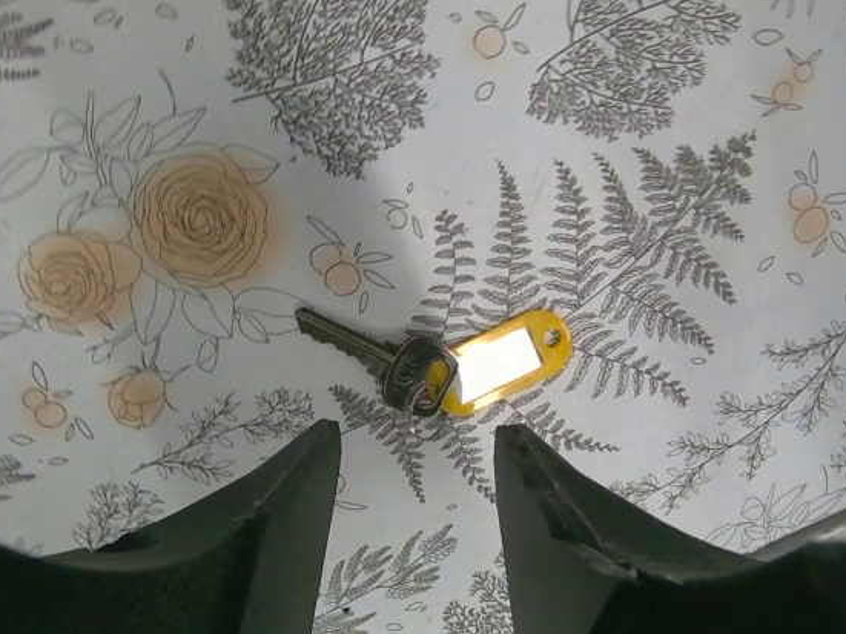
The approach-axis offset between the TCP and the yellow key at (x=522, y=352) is 4 cm.
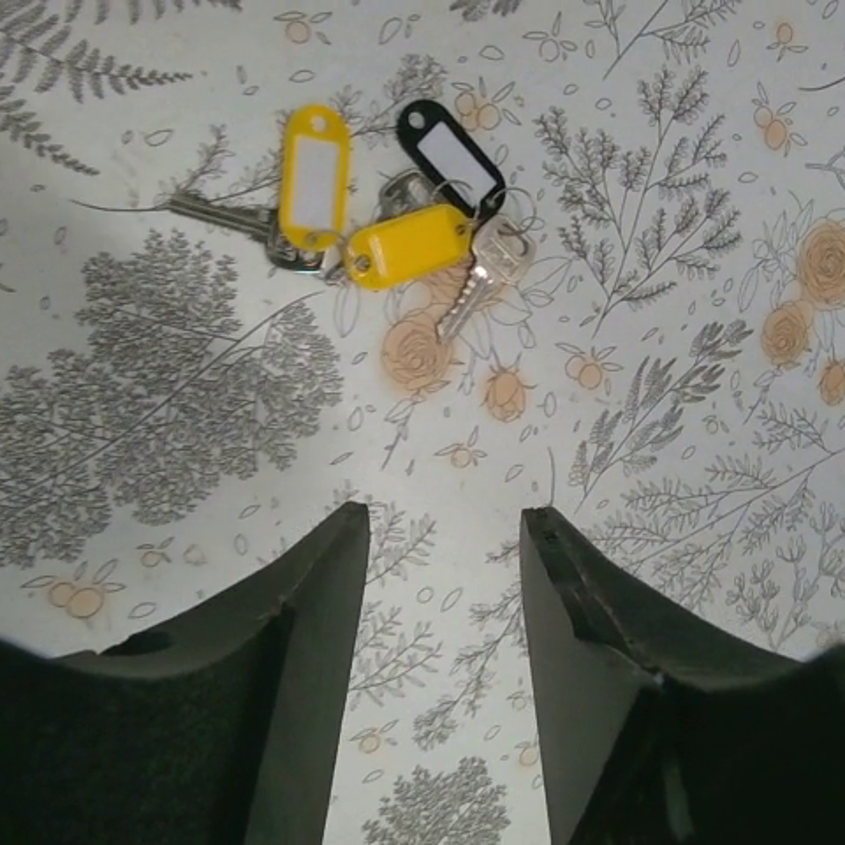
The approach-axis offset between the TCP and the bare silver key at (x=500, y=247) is 14 cm.
